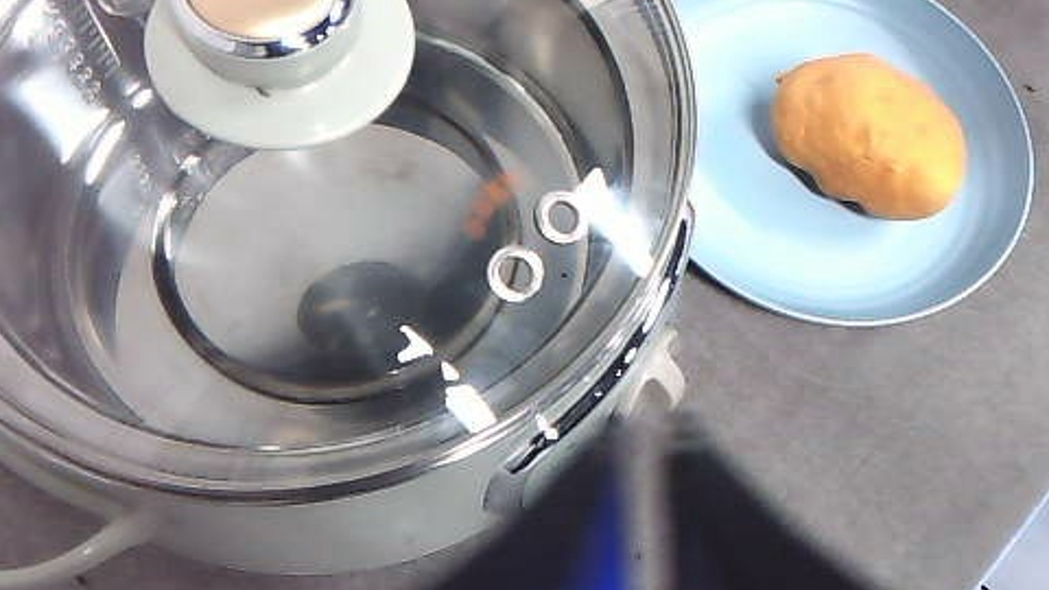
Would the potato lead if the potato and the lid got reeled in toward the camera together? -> no
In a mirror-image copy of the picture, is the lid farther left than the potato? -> no
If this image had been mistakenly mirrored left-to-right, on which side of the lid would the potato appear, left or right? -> left
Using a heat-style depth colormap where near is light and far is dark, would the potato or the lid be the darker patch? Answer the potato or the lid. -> the potato
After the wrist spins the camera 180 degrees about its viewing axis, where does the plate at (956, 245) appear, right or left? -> left
